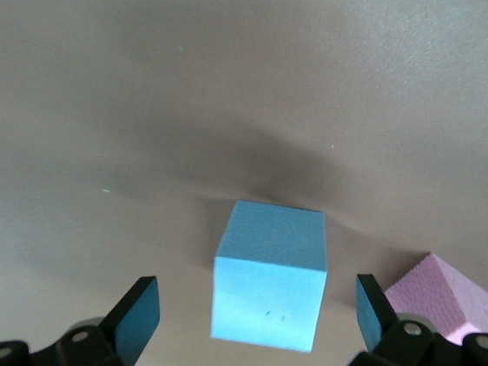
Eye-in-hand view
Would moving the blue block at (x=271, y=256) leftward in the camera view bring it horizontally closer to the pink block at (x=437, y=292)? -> no
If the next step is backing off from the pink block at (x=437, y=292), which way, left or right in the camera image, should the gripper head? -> left
